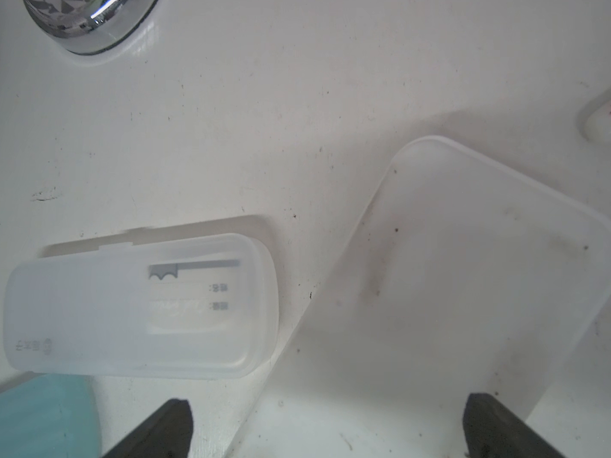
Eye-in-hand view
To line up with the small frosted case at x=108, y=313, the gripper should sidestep left.
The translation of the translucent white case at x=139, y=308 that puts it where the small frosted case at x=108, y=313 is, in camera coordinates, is 2 cm to the left, 0 cm down and 1 cm forward.
